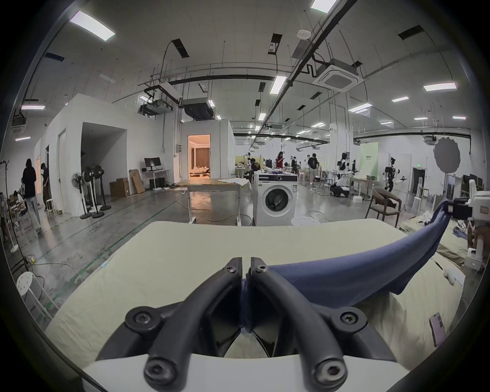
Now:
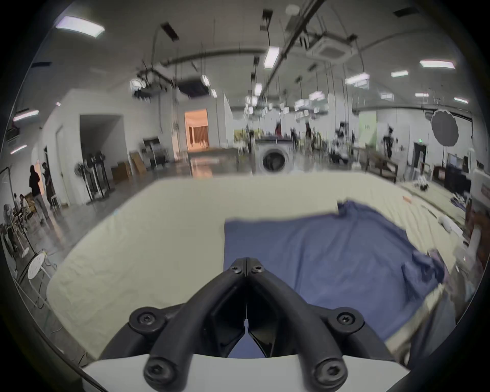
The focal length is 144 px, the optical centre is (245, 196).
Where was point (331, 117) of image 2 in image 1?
[332, 147]
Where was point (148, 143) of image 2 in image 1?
[149, 162]
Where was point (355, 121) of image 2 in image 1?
[356, 151]
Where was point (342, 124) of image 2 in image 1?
[344, 155]
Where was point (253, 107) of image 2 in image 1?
[256, 134]
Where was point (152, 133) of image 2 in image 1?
[154, 152]
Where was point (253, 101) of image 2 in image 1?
[256, 128]
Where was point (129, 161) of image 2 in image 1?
[128, 179]
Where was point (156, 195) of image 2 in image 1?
[149, 247]
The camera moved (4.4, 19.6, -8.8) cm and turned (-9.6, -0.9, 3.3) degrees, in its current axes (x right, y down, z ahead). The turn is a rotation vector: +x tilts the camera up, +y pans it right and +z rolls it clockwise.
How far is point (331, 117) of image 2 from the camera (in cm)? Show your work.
In image 1: (332, 147)
Lens distortion: too large to triangulate
Depth by eye ~ 577.8 cm
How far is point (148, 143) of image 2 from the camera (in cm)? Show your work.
In image 1: (149, 162)
Lens distortion: too large to triangulate
Depth by eye ~ 456.6 cm
